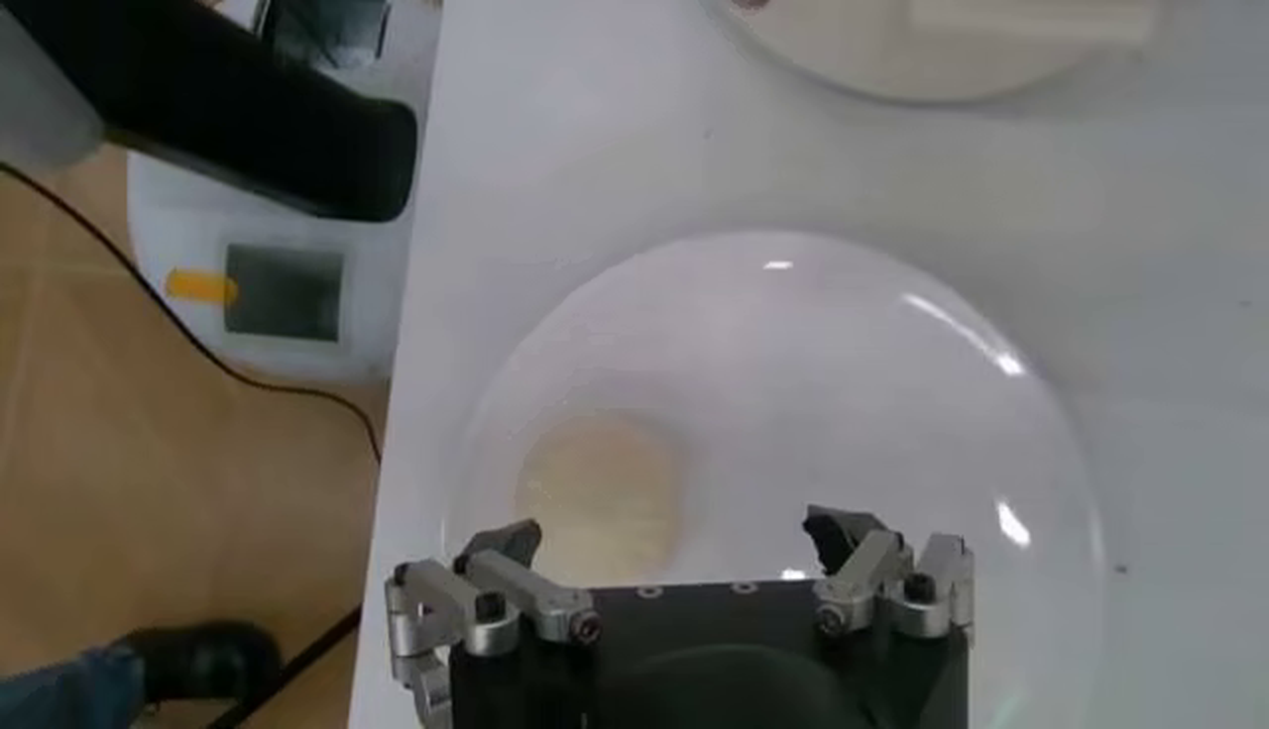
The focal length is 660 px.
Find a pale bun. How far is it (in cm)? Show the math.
Location: (599, 486)
Opposite edges: (516, 500), (681, 500)
Size in pixels = 681 - 516 = 165 px
Actual size ≈ 8.3 cm
Depth = focal length · actual size / size in pixels = 660 · 8.3 / 165 = 33.2 cm
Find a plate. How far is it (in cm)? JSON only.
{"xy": [932, 397], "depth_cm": 33.1}
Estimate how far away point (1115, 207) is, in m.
0.350
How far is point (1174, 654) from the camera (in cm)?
32.8
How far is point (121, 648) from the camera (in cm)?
94.0
